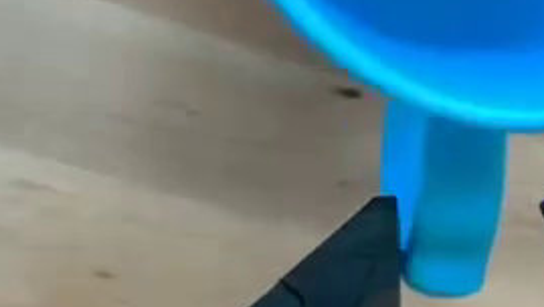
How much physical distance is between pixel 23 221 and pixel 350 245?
0.408 ft

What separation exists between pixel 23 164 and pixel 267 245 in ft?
0.213

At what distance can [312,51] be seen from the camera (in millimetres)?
174

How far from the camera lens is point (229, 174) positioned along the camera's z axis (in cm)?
18.2

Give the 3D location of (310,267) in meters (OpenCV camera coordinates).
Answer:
(0.005, 0.014, 0.081)

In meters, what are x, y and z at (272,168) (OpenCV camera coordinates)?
(0.001, 0.004, 0.181)

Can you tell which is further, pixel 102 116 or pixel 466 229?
pixel 102 116

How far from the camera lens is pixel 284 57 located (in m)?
0.174

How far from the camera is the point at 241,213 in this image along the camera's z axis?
18.4cm

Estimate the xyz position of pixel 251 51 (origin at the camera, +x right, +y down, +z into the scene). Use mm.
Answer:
(-5, -27, 174)

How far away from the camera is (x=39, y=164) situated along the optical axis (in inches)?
7.25

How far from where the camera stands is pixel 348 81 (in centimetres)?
17.5

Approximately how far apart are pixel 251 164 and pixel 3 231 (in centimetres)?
6.5

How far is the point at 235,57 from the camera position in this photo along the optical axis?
175 mm

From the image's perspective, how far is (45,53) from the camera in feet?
0.582

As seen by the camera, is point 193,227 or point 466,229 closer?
point 466,229

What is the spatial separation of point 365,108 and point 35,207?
3.48 inches

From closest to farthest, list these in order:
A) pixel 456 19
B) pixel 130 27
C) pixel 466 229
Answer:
pixel 466 229 < pixel 456 19 < pixel 130 27

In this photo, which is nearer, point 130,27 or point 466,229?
point 466,229

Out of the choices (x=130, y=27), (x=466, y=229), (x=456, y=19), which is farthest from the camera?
(x=130, y=27)

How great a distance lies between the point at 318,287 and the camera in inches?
2.96
